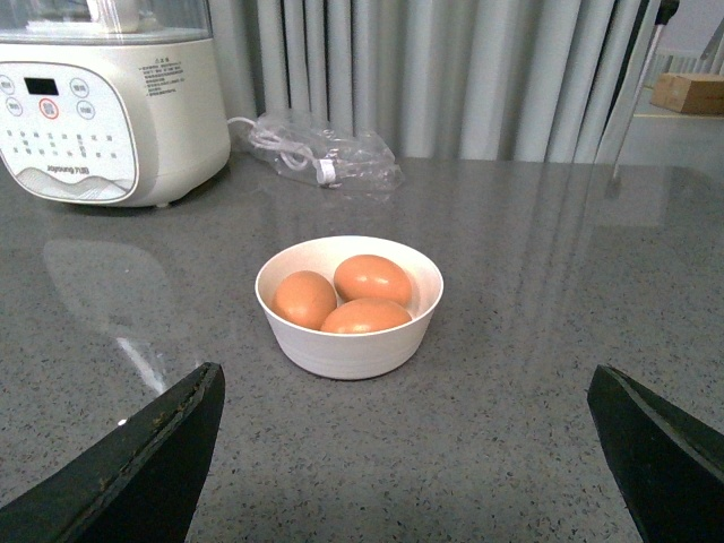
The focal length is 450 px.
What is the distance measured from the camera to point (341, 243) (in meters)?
0.336

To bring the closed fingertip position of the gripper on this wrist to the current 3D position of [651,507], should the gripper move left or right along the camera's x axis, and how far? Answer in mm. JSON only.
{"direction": "right", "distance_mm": 45}

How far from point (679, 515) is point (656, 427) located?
14 mm

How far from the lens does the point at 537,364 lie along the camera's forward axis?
288mm

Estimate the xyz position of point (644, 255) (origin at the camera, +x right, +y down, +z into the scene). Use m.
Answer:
(0.266, -0.021, 0.422)

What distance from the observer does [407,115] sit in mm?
678

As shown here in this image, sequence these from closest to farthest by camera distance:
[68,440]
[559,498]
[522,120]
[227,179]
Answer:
[559,498] < [68,440] < [227,179] < [522,120]

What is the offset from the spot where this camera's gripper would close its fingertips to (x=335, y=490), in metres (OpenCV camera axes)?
(-0.021, 0.078, 0.111)

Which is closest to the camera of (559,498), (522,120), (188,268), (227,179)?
(559,498)

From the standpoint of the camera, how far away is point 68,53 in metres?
0.393

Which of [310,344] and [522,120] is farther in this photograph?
[522,120]

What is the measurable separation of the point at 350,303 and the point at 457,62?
516 mm

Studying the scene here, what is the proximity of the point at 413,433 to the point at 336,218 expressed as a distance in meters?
0.292

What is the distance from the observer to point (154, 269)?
387 millimetres

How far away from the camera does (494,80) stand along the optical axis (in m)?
0.626

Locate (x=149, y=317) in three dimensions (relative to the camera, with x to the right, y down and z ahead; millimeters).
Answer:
(-157, 30, 329)

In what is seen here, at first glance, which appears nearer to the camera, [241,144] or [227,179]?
[227,179]

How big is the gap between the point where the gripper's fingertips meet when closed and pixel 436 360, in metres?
0.197

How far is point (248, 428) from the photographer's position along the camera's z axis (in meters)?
0.242

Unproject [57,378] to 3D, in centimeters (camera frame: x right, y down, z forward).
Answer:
(-18.8, 6.2, 27.4)

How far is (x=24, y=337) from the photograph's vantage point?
308 millimetres

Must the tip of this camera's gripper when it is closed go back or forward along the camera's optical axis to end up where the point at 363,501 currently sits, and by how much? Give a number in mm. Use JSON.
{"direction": "forward", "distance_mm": 107}

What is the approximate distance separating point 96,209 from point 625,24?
682 millimetres

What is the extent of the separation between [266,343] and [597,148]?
0.603m

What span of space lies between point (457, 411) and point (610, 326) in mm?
149

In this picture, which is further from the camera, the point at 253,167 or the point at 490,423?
the point at 253,167

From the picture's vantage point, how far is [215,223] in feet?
1.545
